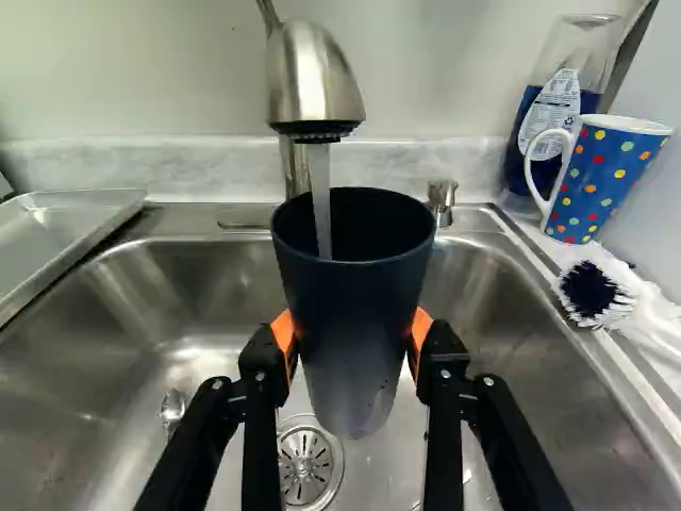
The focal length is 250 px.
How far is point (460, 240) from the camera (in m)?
0.322
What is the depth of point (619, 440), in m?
0.163
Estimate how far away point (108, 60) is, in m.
0.320
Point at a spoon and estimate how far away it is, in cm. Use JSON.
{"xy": [172, 407], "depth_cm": 34.1}
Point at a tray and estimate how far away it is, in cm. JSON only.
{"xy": [64, 228], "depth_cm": 31.0}
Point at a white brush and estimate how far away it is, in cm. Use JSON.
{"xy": [596, 293], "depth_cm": 19.9}
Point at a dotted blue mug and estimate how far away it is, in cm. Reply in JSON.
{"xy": [605, 176], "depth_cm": 25.7}
